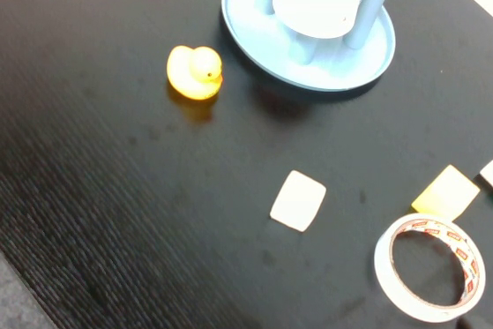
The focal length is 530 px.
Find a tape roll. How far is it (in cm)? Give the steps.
Location: (416, 307)
Endpoints: (388, 227), (470, 309)
Size in pixels = √((470 - 388)² + (309 - 227)²) = 116 px
Physical size ≈ 9.6 cm
Depth = focal length × physical size / size in pixels = 530 × 9.6 / 116 = 43.9 cm
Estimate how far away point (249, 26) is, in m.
0.57
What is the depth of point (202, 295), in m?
0.42
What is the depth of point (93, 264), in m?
0.41
